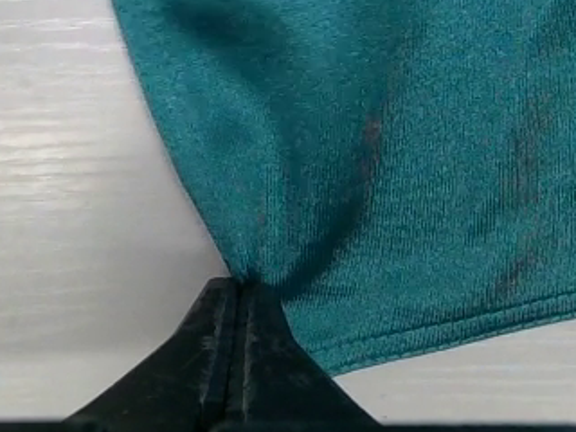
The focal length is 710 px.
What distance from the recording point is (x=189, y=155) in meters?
0.14

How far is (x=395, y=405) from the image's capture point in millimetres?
171

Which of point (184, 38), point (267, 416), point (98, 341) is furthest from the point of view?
point (98, 341)

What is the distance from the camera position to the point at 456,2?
5.22 inches

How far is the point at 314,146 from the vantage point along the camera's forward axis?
0.461 ft

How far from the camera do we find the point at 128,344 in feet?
0.52

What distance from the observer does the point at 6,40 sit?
0.419ft

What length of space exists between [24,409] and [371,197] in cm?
9.5

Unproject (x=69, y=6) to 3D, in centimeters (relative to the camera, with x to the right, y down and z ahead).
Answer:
(-4.0, -3.8, 12.6)

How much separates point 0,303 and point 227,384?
82 mm

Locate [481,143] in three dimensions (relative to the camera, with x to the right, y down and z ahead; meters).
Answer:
(0.039, -0.015, 0.143)

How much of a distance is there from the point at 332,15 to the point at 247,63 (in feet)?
0.06

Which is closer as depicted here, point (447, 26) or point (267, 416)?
point (267, 416)

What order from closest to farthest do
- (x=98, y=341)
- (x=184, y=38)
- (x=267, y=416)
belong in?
(x=267, y=416), (x=184, y=38), (x=98, y=341)

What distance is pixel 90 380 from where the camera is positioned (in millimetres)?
161

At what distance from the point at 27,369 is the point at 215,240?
0.05 meters

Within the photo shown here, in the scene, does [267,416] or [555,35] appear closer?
[267,416]

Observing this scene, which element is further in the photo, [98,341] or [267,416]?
[98,341]

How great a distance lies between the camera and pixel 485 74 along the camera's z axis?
0.14 m

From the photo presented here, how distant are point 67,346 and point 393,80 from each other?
91mm

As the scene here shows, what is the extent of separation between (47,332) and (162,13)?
0.245 feet

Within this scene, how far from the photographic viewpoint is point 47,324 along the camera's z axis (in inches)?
6.06

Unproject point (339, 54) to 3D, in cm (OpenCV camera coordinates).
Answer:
(1.0, -3.0, 13.4)
